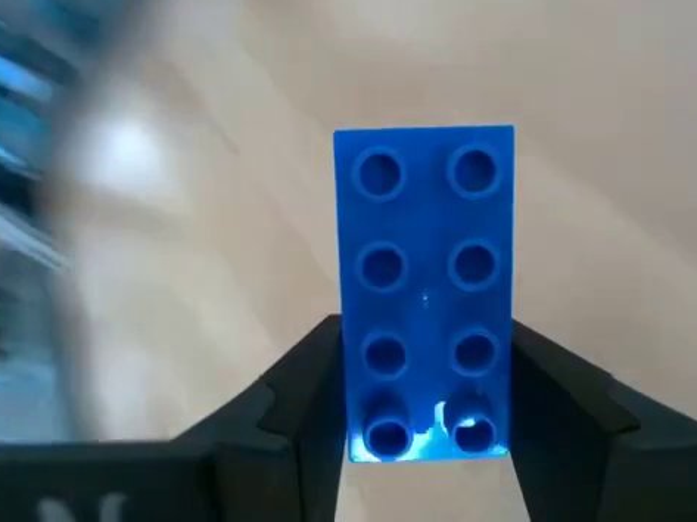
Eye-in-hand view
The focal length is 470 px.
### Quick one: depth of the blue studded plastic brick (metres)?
~0.081 metres.

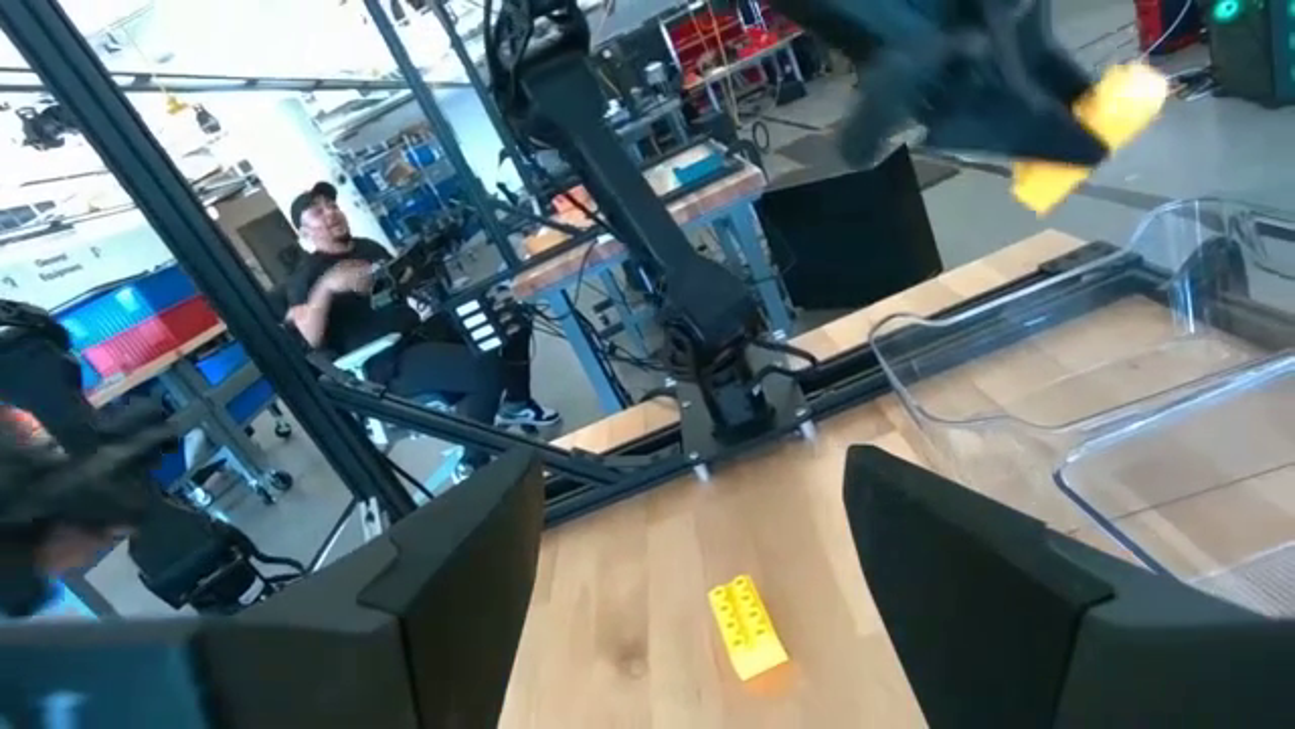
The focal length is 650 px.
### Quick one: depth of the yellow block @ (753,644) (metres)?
~0.399 metres.

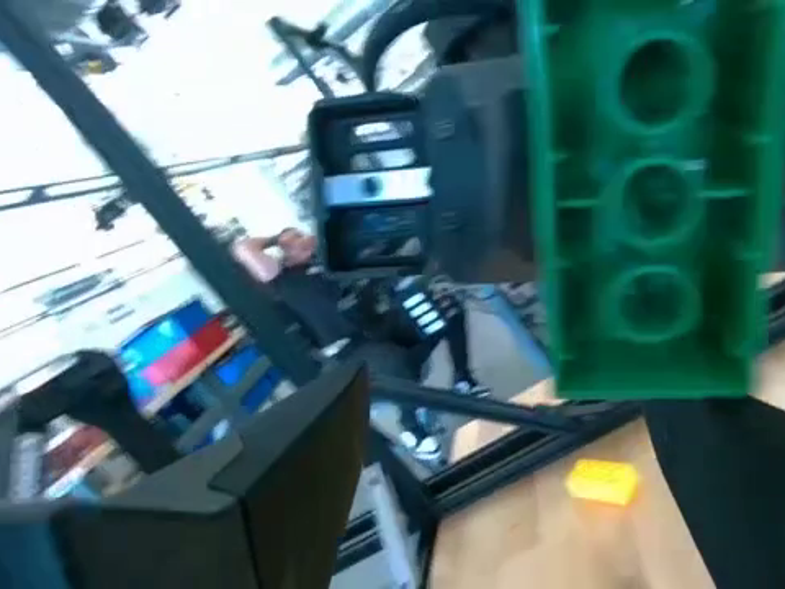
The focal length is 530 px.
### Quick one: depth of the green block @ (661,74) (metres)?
~0.071 metres.

